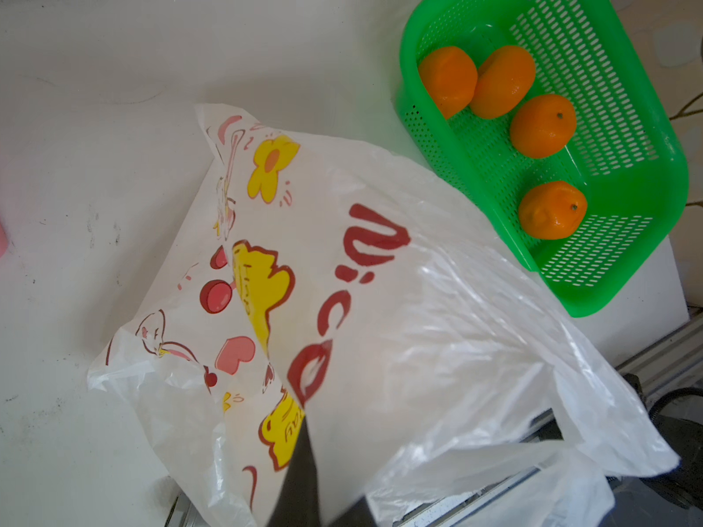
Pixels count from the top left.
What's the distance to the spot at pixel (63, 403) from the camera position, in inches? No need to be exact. 11 inches.
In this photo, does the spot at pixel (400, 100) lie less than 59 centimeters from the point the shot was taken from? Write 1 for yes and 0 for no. 1
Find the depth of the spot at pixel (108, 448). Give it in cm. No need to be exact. Its depth is about 30 centimeters.
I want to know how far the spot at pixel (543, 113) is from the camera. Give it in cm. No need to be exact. 41 centimeters from the camera.
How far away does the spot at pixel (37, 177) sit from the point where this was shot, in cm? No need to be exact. It's 27 centimeters away.
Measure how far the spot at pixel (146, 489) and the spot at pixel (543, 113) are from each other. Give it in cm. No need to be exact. That's roughly 65 centimeters.
